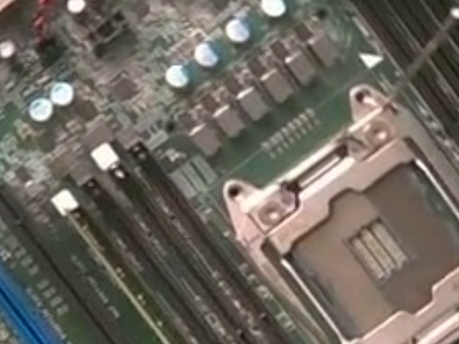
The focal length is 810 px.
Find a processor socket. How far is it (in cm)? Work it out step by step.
Position in the image: (373, 238)
Edge pixels: (309, 156), (449, 342)
Apparent size = sqrt((449 - 309)**2 + (342 - 156)**2) = 233 px
Actual size ~ 8.4 cm
Distance from the camera = focal length * actual size / apparent size = 810 * 8.4 / 233 = 29.2 cm
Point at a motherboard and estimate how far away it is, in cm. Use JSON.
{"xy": [291, 218], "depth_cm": 28.6}
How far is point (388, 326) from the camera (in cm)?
28.7
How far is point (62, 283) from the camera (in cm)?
28.9
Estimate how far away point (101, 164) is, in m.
0.274
